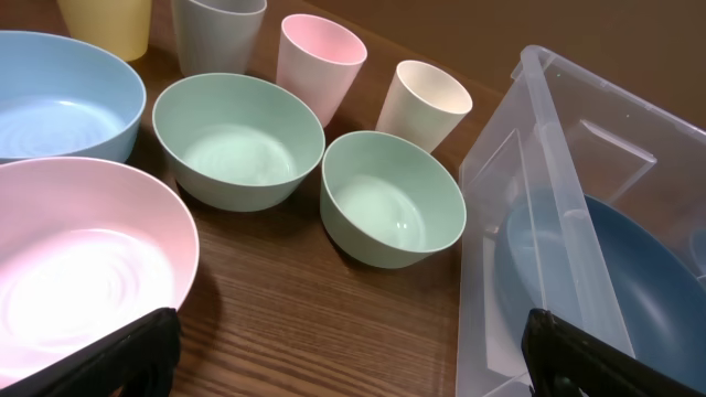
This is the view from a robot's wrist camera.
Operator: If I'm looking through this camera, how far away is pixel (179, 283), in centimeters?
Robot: 19.2 cm.
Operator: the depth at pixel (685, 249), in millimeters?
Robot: 375 mm.
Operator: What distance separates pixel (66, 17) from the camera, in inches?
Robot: 11.5 in.
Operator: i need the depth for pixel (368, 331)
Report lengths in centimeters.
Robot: 23.7 cm.
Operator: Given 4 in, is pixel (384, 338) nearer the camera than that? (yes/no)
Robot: No.
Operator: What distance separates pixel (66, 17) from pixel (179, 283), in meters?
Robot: 0.261 m.
